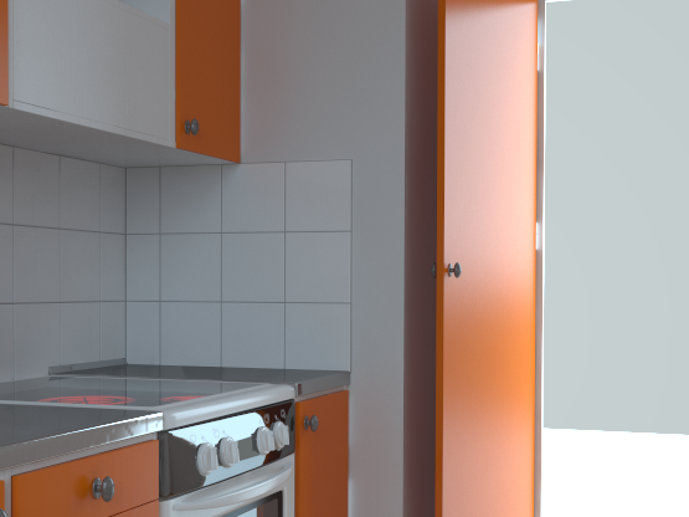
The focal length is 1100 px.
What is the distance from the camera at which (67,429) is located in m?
1.69

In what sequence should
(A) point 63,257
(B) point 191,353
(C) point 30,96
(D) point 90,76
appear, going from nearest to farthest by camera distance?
(C) point 30,96 → (D) point 90,76 → (A) point 63,257 → (B) point 191,353

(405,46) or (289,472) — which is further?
(405,46)

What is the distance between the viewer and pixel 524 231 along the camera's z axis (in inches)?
135

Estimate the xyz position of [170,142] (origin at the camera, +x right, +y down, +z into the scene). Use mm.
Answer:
(-412, -274, 2634)

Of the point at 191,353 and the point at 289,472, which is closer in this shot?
the point at 289,472

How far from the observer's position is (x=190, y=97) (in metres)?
2.70

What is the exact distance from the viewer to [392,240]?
9.28ft

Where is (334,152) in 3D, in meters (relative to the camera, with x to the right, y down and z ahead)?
(-0.03, -0.28, 2.89)

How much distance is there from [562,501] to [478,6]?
876 centimetres

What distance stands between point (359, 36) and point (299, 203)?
46 cm

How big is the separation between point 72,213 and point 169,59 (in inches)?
20.0

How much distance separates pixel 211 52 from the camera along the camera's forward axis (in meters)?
2.81

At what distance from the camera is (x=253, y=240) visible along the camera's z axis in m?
2.96

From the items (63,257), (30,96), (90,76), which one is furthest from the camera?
(63,257)

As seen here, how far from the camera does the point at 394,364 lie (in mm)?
2820

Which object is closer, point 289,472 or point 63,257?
point 289,472

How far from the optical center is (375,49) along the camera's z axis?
2.86 meters

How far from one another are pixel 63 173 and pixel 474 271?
1110 mm

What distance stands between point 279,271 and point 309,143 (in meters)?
0.35

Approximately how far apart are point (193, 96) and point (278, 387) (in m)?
0.77

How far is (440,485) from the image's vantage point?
2755mm

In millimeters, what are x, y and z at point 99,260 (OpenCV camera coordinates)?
(-658, 6, 2973)
